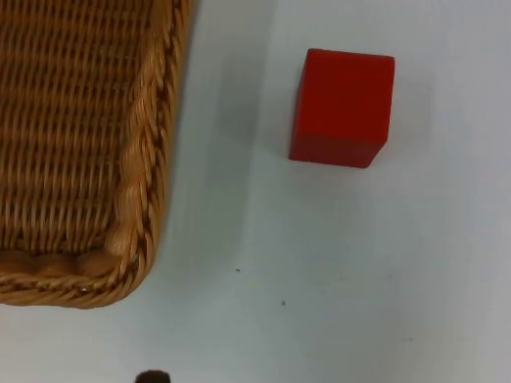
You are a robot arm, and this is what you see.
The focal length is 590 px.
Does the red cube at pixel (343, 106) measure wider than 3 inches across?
No

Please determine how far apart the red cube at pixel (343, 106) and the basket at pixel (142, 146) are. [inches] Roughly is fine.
4 inches

